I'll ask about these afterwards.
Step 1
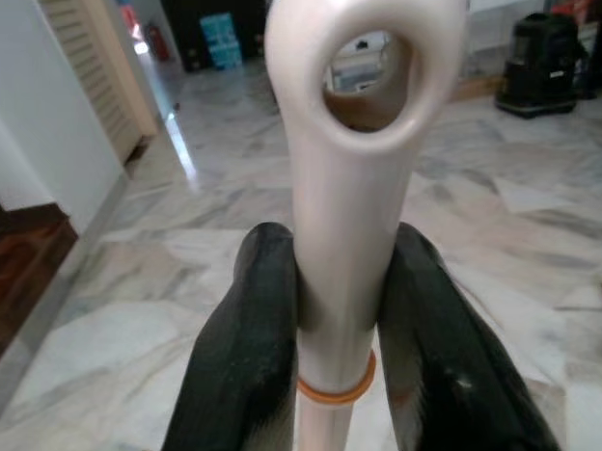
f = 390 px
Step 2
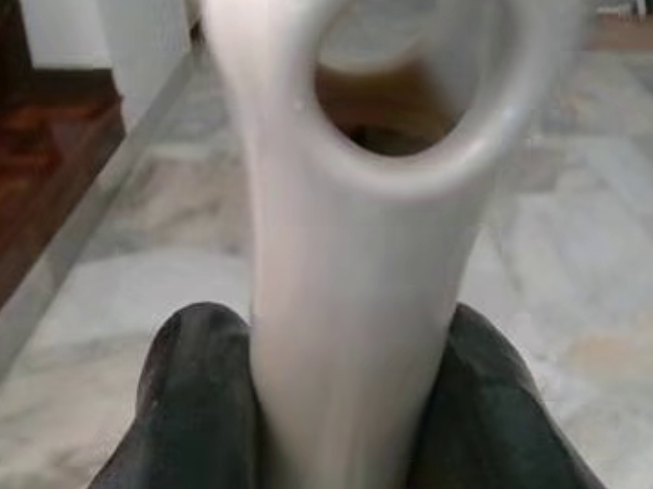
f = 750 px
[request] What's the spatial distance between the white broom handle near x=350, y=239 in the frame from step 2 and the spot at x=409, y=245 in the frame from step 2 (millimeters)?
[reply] 5 millimeters
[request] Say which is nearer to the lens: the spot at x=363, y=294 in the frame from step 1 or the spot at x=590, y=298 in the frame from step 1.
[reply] The spot at x=363, y=294 in the frame from step 1
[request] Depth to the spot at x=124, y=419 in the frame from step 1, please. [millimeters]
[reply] 929 millimeters
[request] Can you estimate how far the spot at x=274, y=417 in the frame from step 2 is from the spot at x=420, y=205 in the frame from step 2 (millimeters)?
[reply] 30 millimeters
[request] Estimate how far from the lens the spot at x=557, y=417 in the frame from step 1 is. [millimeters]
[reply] 781 millimeters
